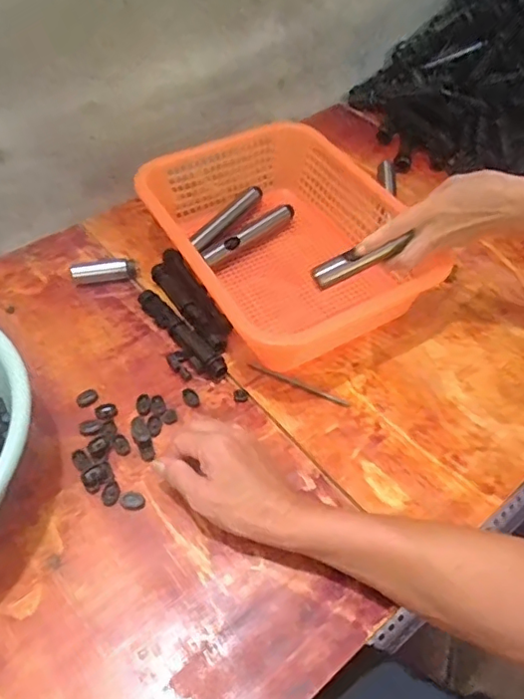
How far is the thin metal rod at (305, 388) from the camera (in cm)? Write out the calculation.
Edge pixels: (249, 363), (348, 407)
Real size: about 11.4 cm
Size in pixels = sqrt((348 - 249)^2 + (407 - 363)^2) = 108 px
Focal length: about 560 px
Distance from the camera = focal length * real size / size in pixels = 560 * 11.4 / 108 = 59.1 cm
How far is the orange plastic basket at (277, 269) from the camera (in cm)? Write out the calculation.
Edge pixels: (230, 136), (370, 331)
Real size: about 28.8 cm
Size in pixels = sqrt((370 - 230)^2 + (331 - 136)^2) = 240 px
Distance from the camera = focal length * real size / size in pixels = 560 * 28.8 / 240 = 67.2 cm
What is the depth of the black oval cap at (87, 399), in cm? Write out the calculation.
Edge pixels: (77, 403), (97, 393)
Real size: about 2.4 cm
Size in pixels = sqrt((97 - 77)^2 + (403 - 393)^2) = 22 px
Distance from the camera = focal length * real size / size in pixels = 560 * 2.4 / 22 = 61.1 cm
